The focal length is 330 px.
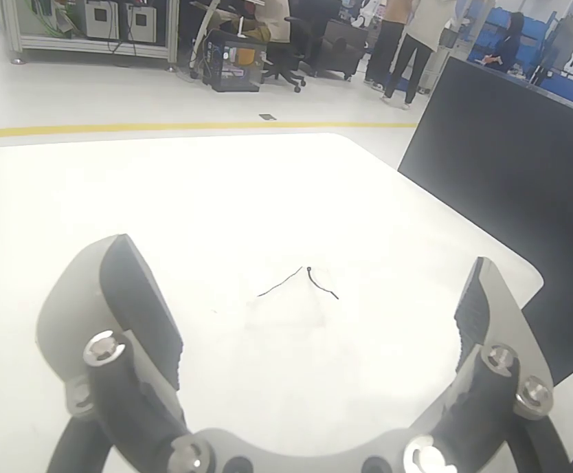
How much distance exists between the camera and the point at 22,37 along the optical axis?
8.142 ft

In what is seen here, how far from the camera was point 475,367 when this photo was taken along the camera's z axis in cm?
7.1

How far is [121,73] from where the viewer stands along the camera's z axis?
9.418 feet

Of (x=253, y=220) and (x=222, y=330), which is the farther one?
(x=253, y=220)

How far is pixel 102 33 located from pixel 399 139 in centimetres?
281.6

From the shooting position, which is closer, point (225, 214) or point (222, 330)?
point (222, 330)

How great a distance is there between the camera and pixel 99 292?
0.283ft

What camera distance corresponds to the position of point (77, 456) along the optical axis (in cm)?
7.2

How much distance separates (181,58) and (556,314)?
359.6 cm

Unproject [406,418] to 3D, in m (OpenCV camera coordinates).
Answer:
(0.113, 0.172, 0.293)

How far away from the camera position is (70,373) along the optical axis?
7.9 cm

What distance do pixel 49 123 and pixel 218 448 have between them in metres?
2.468

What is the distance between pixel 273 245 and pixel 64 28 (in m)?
3.289

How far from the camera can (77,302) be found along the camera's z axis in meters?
0.086

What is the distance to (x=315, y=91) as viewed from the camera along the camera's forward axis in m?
3.961

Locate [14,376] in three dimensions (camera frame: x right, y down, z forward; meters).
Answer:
(-0.216, 0.110, 0.260)
